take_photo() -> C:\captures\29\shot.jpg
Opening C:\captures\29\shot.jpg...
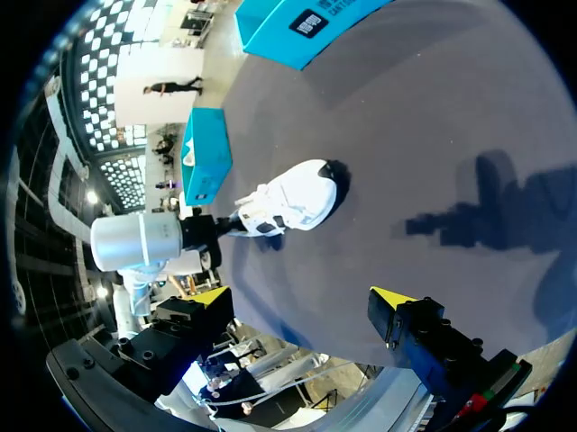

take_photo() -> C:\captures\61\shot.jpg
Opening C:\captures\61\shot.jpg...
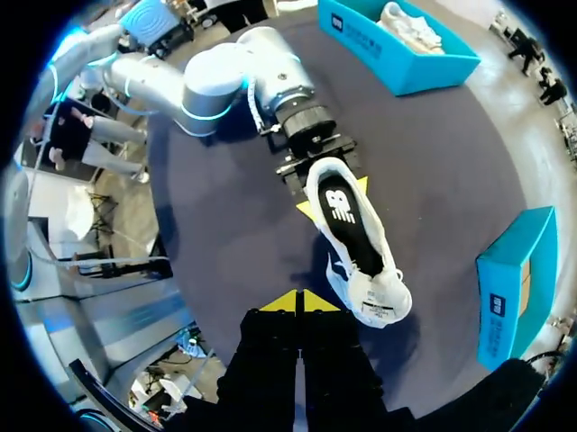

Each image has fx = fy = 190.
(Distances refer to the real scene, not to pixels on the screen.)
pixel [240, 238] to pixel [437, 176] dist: 42 cm
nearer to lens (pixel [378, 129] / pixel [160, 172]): Pixel [378, 129]
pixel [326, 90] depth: 34 cm
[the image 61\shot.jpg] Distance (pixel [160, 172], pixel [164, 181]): 4 cm
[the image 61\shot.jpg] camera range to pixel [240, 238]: 35 cm
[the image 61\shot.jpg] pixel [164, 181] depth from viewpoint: 39 cm
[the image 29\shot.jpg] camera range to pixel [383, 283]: 27 cm
